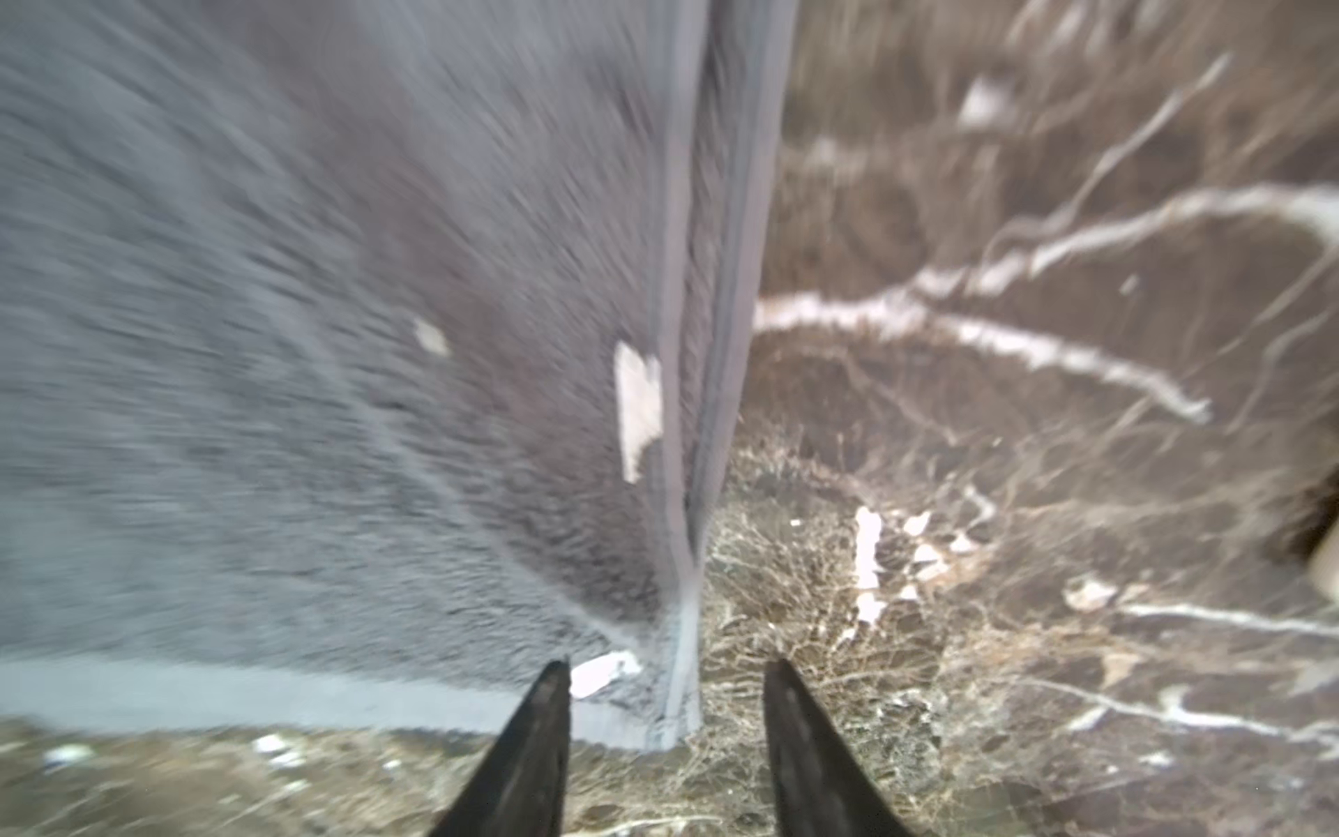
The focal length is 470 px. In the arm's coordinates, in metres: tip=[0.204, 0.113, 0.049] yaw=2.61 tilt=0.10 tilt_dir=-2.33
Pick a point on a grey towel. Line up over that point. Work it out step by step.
Grey towel: pixel (383, 242)
Spot straight below the gripper: (656, 555)
Offset right in the image ~ -0.056 m
Offset up in the image ~ 0.078 m
Image right, in the arm's axes = (cos(yaw), sin(yaw)) = (cos(2.61), sin(2.61)) = (-0.862, 0.507)
Image up, in the arm's axes = (-sin(yaw), cos(yaw)) = (-0.507, -0.862)
Move = offset right * image right + offset up * image up = -0.056 * (-0.862, 0.507) + 0.078 * (-0.507, -0.862) = (0.009, -0.096) m
New position = tip + move = (0.204, 0.113) + (0.009, -0.096) = (0.213, 0.017) m
Distance to move = sqrt(0.009**2 + (-0.096)**2) = 0.096 m
Lined up already (within 0.02 m)? 0.096 >= 0.02, so no
